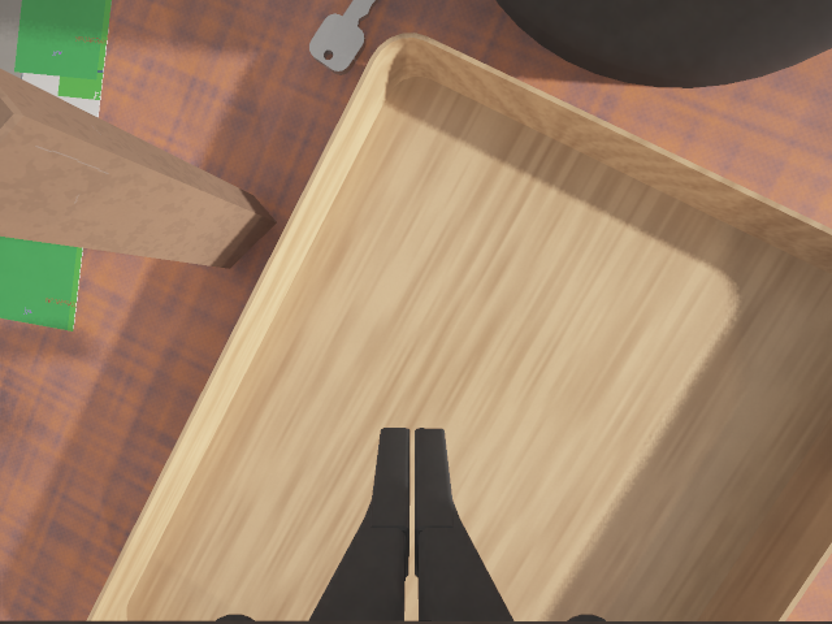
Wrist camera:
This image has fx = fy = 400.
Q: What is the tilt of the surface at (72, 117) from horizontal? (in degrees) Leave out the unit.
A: 90
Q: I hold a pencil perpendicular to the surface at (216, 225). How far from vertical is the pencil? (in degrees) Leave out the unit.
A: 90
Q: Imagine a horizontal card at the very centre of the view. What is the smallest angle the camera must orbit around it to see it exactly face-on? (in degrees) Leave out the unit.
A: 7
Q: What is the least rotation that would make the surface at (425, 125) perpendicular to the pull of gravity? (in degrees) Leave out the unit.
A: 0
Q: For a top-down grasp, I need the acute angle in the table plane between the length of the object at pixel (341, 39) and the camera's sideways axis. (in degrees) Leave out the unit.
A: 54
